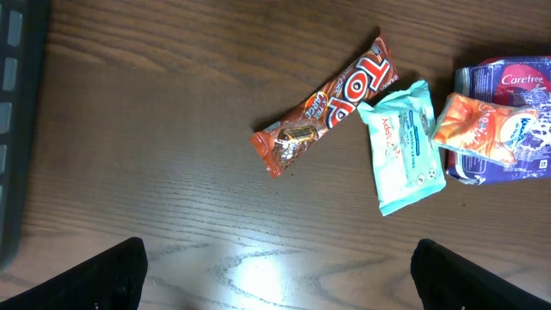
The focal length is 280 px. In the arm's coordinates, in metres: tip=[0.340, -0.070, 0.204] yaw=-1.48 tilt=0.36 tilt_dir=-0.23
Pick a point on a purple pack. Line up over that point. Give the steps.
Purple pack: pixel (508, 81)
Spot straight below the gripper: (253, 164)
Error right in the picture ≈ 0.237 m
Error up in the picture ≈ 0.087 m
Picture right, in the arm's axes = (cos(yaw), sin(yaw)) = (cos(-1.48), sin(-1.48)) = (0.091, -0.996)
Picture up, in the arm's axes = (-sin(yaw), cos(yaw)) = (0.996, 0.091)
Move = error right * picture right + error up * picture up = 0.237 * (0.091, -0.996) + 0.087 * (0.996, 0.091) = (0.108, -0.228) m
Goal = tip + move = (0.340, -0.070) + (0.108, -0.228) = (0.448, -0.298) m
Distance to move = sqrt(0.108^2 + (-0.228)^2) = 0.252 m
Lined up before moving (within 0.02 m)? 0.252 >= 0.02, so no
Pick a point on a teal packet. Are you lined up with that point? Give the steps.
Teal packet: pixel (408, 171)
Spot straight below the gripper: (253, 164)
Error right in the picture ≈ 0.159 m
Error up in the picture ≈ -0.003 m
Picture right, in the arm's axes = (cos(yaw), sin(yaw)) = (cos(-1.48), sin(-1.48)) = (0.091, -0.996)
Picture up, in the arm's axes = (-sin(yaw), cos(yaw)) = (0.996, 0.091)
Move = error right * picture right + error up * picture up = 0.159 * (0.091, -0.996) + (-0.003) * (0.996, 0.091) = (0.011, -0.159) m
Goal = tip + move = (0.340, -0.070) + (0.011, -0.159) = (0.351, -0.229) m
Distance to move = sqrt(0.011^2 + (-0.159)^2) = 0.159 m
Lined up (within 0.02 m)? 0.159 >= 0.02, so no
